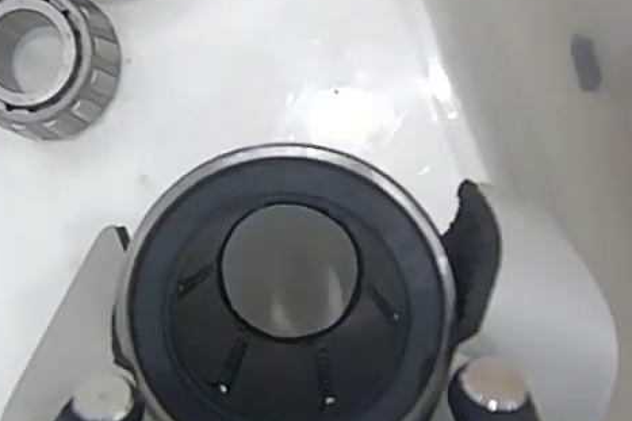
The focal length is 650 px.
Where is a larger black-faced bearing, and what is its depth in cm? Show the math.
Pixel: (288, 289)
Opposite edges: (117, 295), (450, 327)
Apparent size = √((450 − 117)² + (327 − 295)²) = 335 px
True size ≈ 5.0 cm
Depth = focal length × true size ÷ apparent size = 650 × 5.0 ÷ 335 = 9.7 cm
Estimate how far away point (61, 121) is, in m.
0.156
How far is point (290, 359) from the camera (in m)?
0.099
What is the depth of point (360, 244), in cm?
9.8
